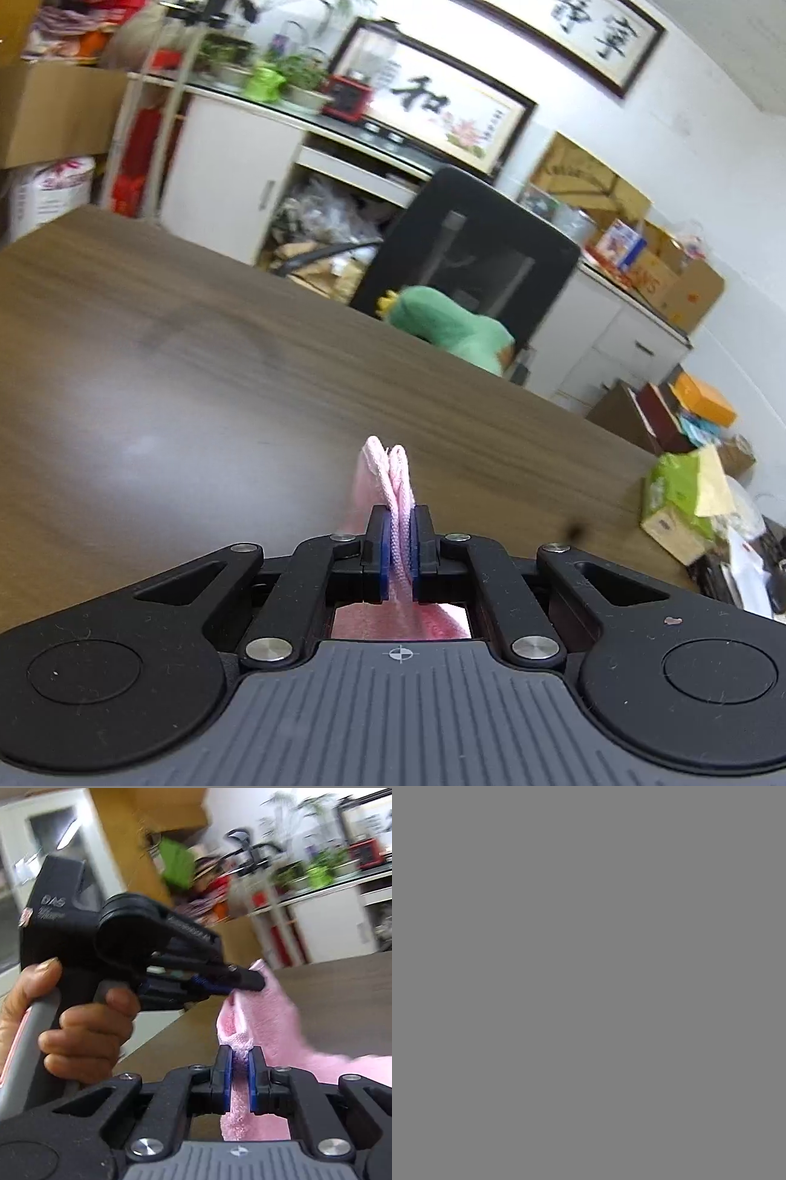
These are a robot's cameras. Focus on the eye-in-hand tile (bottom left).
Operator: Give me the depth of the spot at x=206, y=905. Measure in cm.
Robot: 226.0 centimeters, roughly.
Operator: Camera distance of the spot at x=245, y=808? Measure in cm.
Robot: 211.7 centimeters from the camera.
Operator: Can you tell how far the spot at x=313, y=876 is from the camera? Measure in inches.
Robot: Roughly 59.6 inches.
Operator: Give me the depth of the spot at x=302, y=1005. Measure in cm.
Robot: 48.3 centimeters, roughly.
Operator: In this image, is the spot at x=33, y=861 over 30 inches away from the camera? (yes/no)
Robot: Yes.
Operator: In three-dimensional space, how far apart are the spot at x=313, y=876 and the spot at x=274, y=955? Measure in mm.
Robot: I get 524 millimeters.
